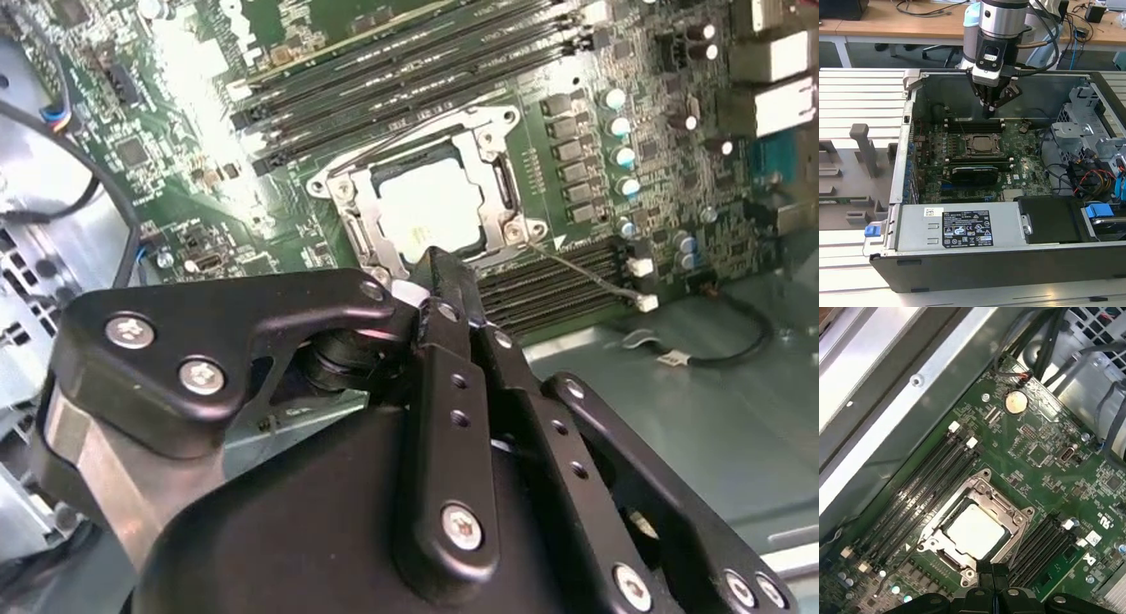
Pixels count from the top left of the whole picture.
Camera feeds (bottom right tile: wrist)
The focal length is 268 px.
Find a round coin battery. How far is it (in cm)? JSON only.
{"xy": [1015, 401], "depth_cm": 24.3}
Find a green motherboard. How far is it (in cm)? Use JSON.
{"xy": [1058, 462], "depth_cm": 25.6}
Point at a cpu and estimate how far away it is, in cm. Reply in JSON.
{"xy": [975, 528], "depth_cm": 25.0}
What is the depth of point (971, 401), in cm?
24.7
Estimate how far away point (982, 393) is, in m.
0.247
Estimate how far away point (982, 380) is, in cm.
24.6
